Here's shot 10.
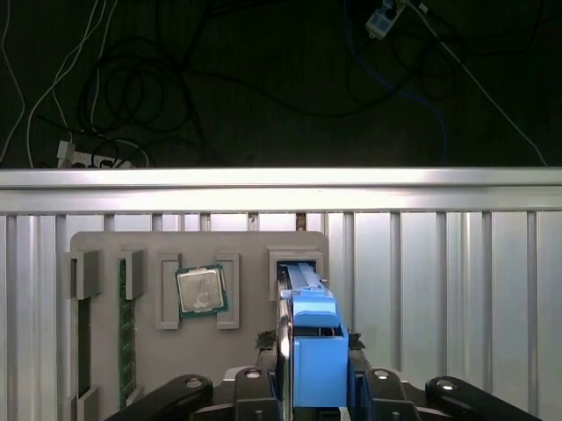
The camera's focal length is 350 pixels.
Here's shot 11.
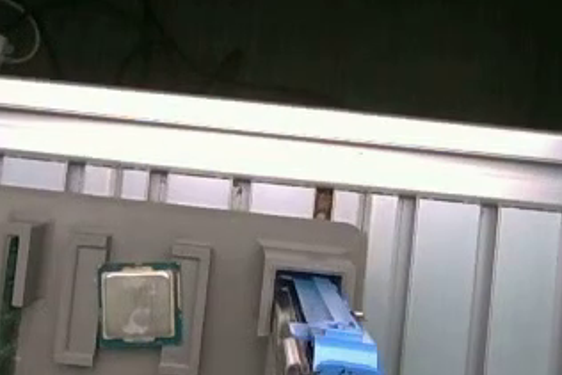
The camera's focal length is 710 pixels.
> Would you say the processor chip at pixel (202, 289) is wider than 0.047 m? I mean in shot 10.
nope
